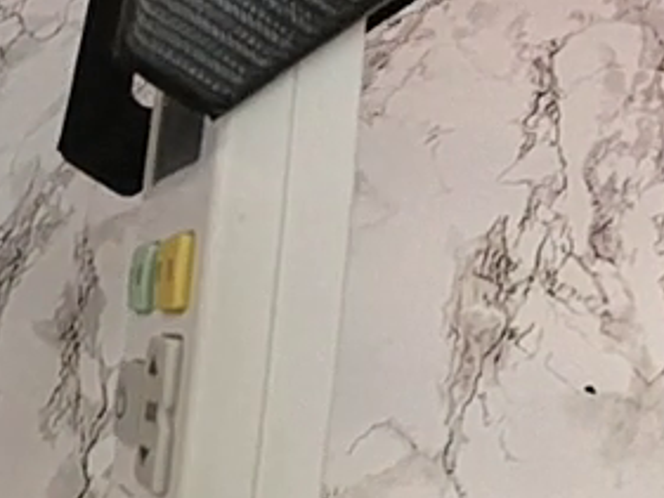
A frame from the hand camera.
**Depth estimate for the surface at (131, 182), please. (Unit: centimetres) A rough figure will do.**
12cm or so.

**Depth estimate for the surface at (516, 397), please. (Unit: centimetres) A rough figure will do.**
34cm or so.

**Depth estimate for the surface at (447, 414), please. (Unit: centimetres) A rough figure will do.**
34cm or so.

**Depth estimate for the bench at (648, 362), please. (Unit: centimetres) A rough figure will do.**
34cm or so.

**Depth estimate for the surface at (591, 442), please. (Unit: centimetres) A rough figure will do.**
32cm or so.

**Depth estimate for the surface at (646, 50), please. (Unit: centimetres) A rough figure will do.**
45cm or so.

